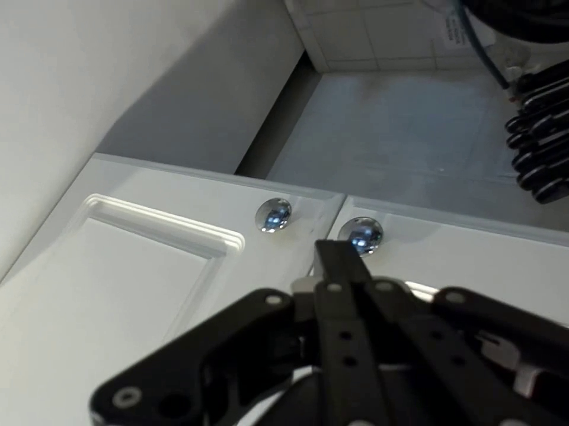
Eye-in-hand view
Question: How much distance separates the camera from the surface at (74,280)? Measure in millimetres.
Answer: Close to 439 millimetres.

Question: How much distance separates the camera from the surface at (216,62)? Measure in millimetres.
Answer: Close to 683 millimetres.

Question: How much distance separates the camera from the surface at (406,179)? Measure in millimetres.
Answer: Close to 756 millimetres.

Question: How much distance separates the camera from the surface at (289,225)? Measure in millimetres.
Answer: Close to 392 millimetres.

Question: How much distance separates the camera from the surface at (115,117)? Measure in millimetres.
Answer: Close to 548 millimetres.

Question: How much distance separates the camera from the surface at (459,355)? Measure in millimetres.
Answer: Close to 93 millimetres.

